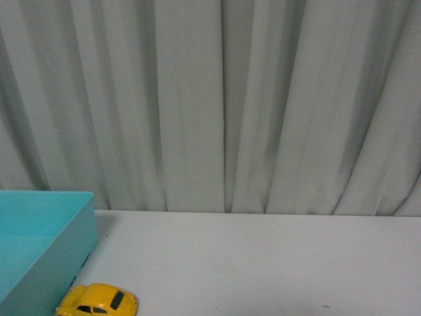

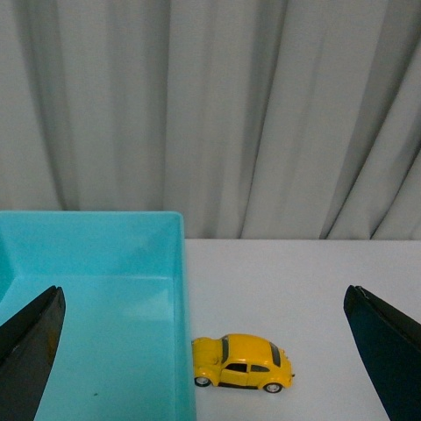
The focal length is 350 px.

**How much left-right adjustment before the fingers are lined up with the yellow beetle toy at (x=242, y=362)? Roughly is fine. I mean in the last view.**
6 centimetres right

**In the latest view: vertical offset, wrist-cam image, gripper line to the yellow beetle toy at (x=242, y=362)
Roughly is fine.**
22 centimetres down

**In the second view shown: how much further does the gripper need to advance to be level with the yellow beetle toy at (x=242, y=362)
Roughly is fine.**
around 14 centimetres

